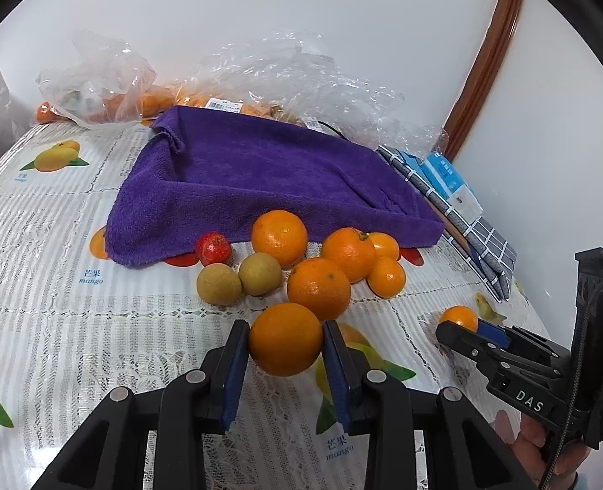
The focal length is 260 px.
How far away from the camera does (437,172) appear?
46.6 cm

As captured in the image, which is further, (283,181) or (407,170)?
(407,170)

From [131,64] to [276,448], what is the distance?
36.4 cm

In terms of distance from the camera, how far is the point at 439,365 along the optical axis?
0.560ft

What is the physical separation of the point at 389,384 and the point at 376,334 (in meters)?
0.114

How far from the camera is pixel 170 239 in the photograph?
15.3cm

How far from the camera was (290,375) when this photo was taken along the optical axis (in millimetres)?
106

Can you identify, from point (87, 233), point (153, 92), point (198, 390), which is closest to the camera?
point (198, 390)

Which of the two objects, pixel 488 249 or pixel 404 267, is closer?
pixel 404 267

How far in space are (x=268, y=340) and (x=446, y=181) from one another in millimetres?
469

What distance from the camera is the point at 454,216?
348 millimetres

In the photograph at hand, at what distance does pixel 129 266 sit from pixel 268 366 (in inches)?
4.27

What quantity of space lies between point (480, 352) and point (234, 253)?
0.630 feet

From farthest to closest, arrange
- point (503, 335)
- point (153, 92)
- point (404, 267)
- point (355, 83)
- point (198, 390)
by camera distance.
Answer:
1. point (355, 83)
2. point (153, 92)
3. point (404, 267)
4. point (503, 335)
5. point (198, 390)

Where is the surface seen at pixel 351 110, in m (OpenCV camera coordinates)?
(0.110, -0.289, 0.499)

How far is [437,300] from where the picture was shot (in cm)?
24.0

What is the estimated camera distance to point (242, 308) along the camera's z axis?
5.94 inches

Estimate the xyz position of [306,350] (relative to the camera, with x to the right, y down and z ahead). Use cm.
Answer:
(0.3, 4.3, 10.0)

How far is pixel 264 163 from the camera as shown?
29.5cm

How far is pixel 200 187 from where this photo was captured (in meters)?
0.158

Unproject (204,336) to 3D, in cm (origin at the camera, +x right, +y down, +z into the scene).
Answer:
(-5.2, 4.9, 12.7)

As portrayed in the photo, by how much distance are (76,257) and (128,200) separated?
53 millimetres
